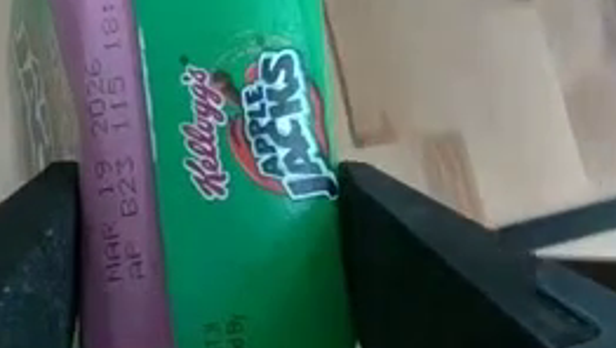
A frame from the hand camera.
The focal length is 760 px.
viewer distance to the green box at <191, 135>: 96mm.
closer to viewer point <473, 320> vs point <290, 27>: Point <473, 320>.
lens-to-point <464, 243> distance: 85mm.
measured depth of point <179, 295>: 93mm.
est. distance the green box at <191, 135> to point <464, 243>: 34mm.
